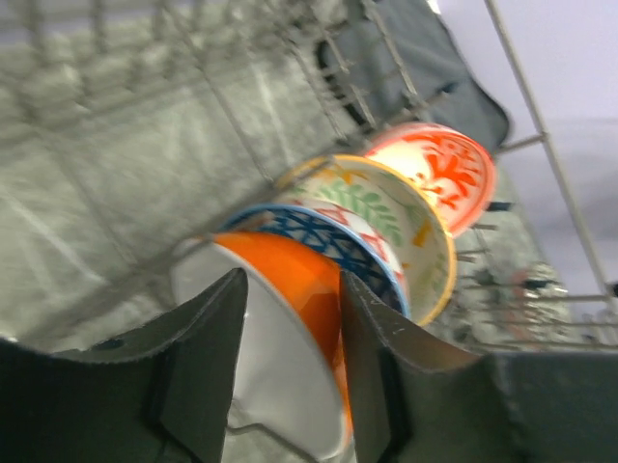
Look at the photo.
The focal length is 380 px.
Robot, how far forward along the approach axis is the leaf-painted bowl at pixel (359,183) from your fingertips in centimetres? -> roughly 9.0 cm
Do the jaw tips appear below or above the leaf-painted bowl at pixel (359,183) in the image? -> below
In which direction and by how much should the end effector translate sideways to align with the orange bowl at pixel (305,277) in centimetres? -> right 0.5 cm
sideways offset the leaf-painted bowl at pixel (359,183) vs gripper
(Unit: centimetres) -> right 3.6 cm
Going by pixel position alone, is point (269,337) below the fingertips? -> yes
